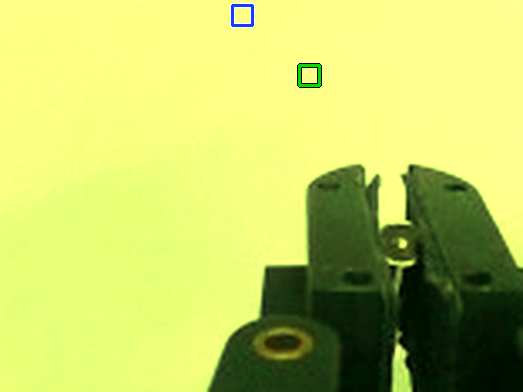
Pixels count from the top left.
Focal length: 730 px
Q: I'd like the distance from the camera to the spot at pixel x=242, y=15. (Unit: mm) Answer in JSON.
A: {"value_mm": 178}
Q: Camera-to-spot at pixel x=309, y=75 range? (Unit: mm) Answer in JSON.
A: {"value_mm": 172}
